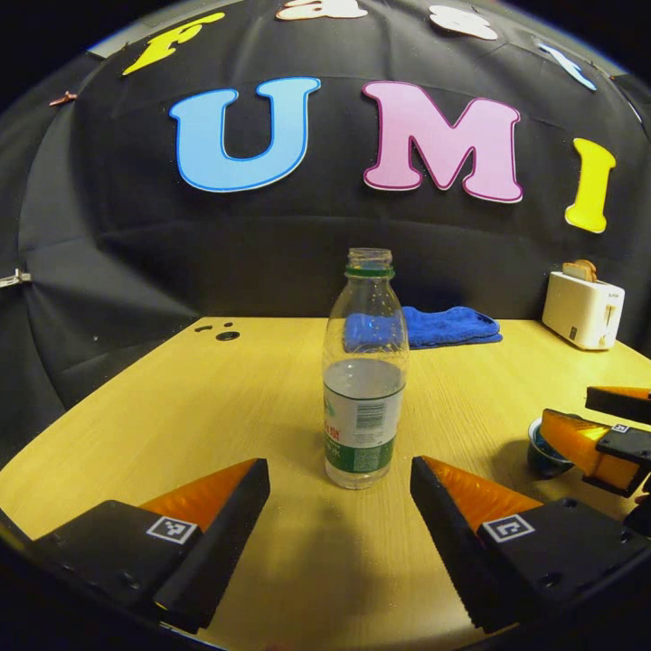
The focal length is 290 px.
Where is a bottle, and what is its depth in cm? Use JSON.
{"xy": [364, 342], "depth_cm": 17.7}
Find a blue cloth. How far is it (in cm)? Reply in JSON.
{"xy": [457, 326], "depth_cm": 55.6}
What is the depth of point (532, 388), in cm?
36.4
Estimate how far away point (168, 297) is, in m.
0.638
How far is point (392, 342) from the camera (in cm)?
18.1
